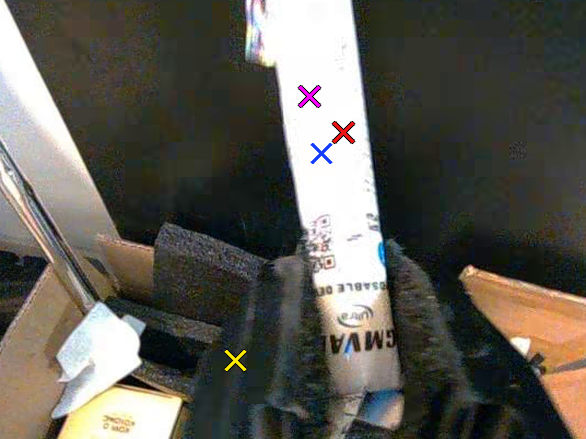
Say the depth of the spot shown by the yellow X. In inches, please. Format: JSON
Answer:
{"estimate_in": 2.7}
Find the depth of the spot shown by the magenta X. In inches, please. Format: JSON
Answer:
{"estimate_in": 3.7}
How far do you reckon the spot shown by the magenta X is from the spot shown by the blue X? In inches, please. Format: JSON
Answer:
{"estimate_in": 0.5}
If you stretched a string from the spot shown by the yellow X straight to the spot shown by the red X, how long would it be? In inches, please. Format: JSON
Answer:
{"estimate_in": 2.0}
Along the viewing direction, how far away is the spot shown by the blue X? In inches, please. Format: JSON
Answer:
{"estimate_in": 3.7}
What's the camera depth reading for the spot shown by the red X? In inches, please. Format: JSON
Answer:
{"estimate_in": 3.7}
